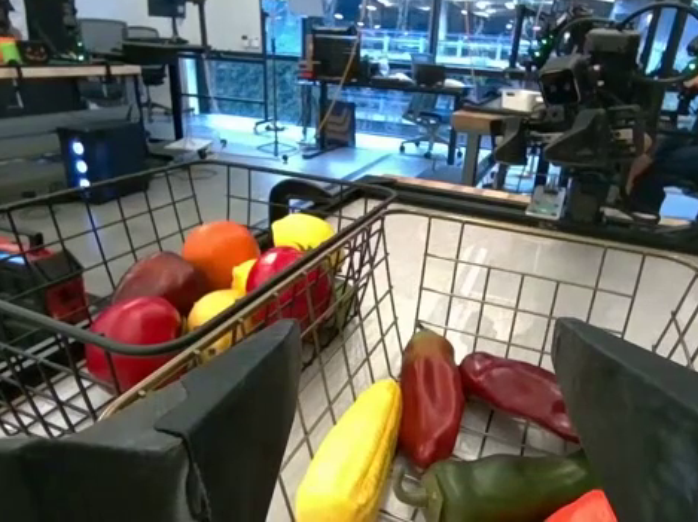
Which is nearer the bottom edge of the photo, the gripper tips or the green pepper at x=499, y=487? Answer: the green pepper at x=499, y=487
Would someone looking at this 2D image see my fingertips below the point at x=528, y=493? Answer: no
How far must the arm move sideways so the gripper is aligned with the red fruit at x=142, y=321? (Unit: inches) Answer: 6.8 in left
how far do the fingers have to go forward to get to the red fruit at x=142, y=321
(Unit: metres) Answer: 0.193 m
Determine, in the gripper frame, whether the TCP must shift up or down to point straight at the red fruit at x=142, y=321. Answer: down
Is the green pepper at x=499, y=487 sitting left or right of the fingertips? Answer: right
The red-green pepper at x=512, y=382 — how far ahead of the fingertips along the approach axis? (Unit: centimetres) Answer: 19.0 cm
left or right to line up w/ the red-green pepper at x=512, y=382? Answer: right
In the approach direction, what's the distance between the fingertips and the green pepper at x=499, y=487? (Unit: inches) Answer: 3.8 in
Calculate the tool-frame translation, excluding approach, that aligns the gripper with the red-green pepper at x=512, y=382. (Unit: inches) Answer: 3.1 in right and 5.5 in down
